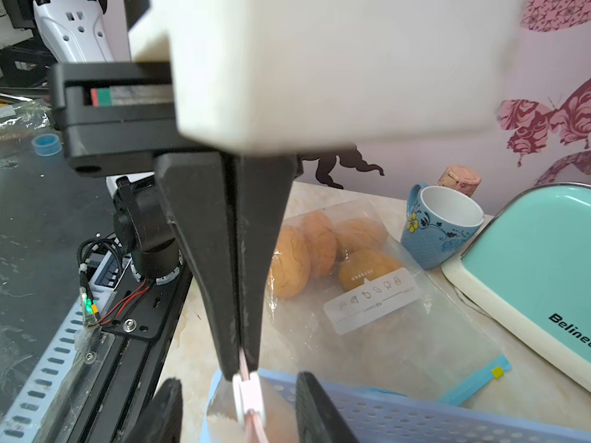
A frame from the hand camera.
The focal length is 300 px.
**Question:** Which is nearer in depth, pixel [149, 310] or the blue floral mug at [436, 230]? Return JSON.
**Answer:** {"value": "pixel [149, 310]"}

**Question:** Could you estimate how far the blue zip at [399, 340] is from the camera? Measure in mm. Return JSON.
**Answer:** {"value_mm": 412}

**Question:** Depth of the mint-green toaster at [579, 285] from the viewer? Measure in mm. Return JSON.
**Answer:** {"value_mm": 389}

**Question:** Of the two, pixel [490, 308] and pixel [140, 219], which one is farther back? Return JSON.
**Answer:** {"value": "pixel [490, 308]"}

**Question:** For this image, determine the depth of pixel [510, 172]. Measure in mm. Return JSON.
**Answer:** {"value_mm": 651}

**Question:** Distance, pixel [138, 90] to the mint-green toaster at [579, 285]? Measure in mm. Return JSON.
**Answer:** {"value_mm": 473}

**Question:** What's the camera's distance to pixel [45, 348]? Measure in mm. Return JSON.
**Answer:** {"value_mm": 290}

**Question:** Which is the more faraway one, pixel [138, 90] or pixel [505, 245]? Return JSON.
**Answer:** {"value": "pixel [505, 245]"}

